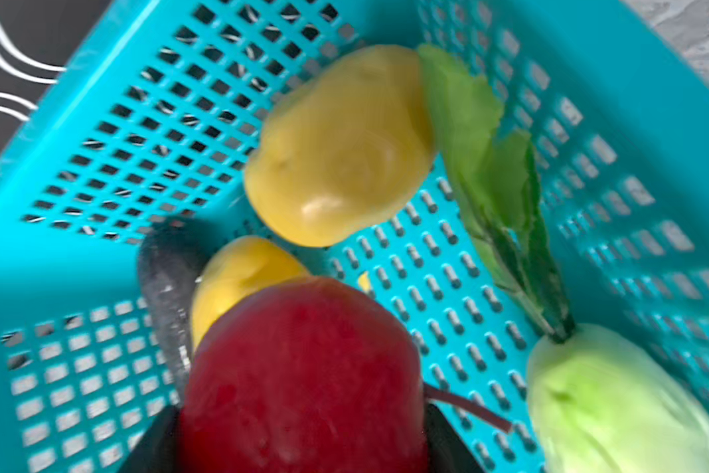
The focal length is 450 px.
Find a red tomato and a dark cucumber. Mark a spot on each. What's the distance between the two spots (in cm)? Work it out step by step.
Red tomato: at (294, 340), depth: about 8.0 cm
Dark cucumber: at (168, 285), depth: about 22.3 cm
Difference across the image: about 6.9 cm
Depth difference = 22.3 - 8.0 = 14.3 cm
Straight-line distance = sqrt(difference across the image^2 + depth difference^2) = sqrt(6.9^2 + 14.3^2) = 15.9 cm
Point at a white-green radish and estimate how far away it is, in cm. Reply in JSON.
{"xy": [651, 451], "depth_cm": 11.9}
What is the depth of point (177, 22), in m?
0.163
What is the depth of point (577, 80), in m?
0.090
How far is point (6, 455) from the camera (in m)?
0.185
